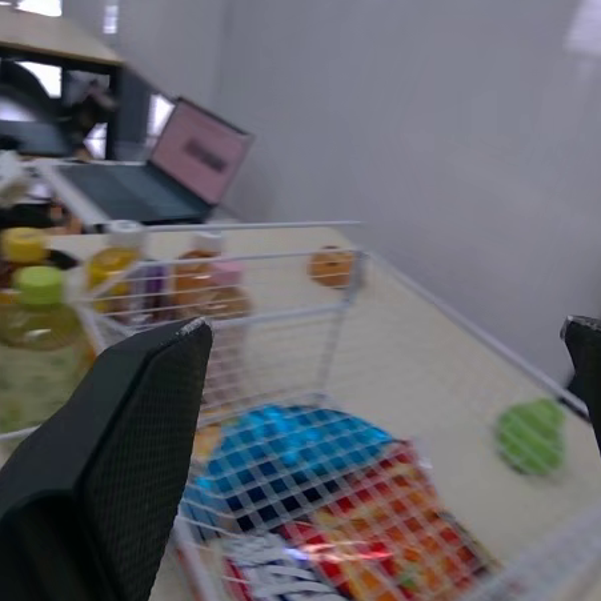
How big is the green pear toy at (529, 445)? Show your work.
Physical size ≈ 7.2 cm
Edge pixels: (529, 403), (529, 473)
Size in the image = 473 - 403 = 70 px
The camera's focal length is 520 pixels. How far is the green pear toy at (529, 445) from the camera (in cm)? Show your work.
Distance from the camera = focal length × physical size / size in the image = 520 × 7.2 / 70 = 53.5 cm
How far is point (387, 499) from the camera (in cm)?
38.1
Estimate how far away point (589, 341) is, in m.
0.095
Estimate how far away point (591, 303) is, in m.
0.798
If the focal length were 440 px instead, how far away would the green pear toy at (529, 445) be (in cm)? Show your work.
Distance from the camera = focal length × physical size / size in the image = 440 × 7.2 / 70 = 45.3 cm
